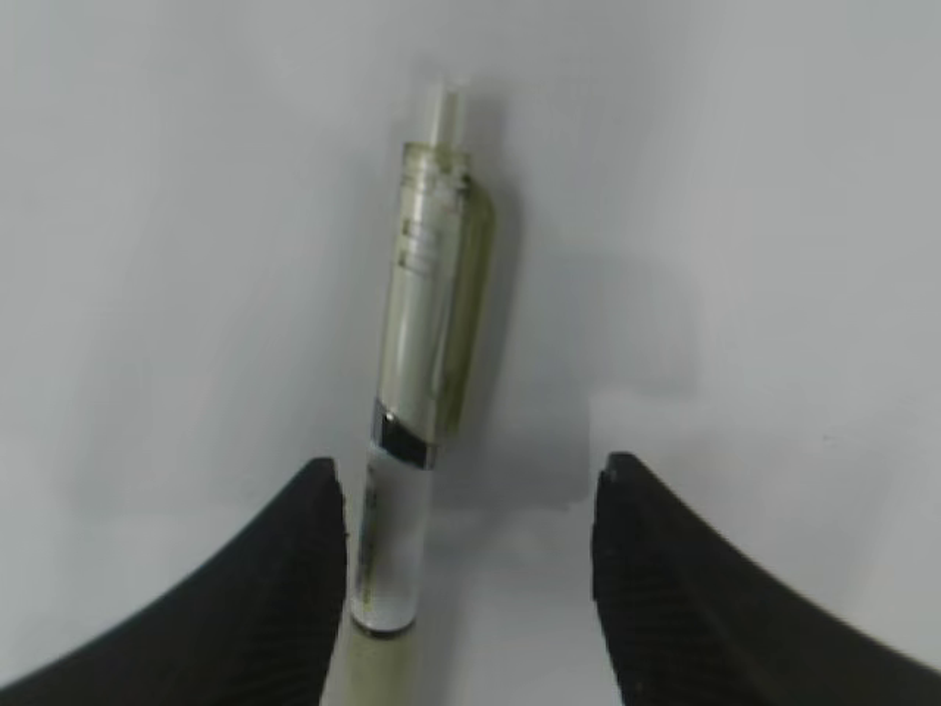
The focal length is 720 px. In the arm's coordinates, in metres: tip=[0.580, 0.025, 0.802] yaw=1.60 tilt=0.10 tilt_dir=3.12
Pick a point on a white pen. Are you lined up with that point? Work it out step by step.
White pen: at (446, 212)
Where the gripper would land: (465, 456)
Error right in the image ≈ -0.003 m
Error up in the image ≈ 0.045 m
Image right, in the arm's axes = (cos(yaw), sin(yaw)) = (cos(1.60), sin(1.60)) = (-0.029, 1.000)
Image up, in the arm's axes = (-sin(yaw), cos(yaw)) = (-1.000, -0.029)
Move = error right · image right + error up · image up = -0.003 · (-0.029, 1.000) + 0.045 · (-1.000, -0.029) = (-0.045, -0.004) m
Target = tip + move = (0.580, 0.025) + (-0.045, -0.004) = (0.535, 0.021) m
Length of the move = √((-0.045)² + (-0.004)²) = 0.045 m
Lined up (within 0.02 m)? 0.045 ≥ 0.02, so no
